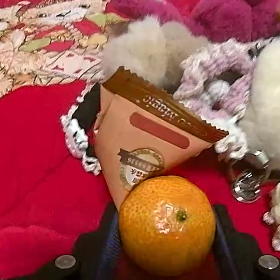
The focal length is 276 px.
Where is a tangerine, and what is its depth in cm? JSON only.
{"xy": [167, 234], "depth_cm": 9.1}
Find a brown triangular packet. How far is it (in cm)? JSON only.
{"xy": [147, 136], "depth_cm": 10.1}
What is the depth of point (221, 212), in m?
0.107
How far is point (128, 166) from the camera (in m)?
0.105
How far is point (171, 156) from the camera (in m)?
0.106
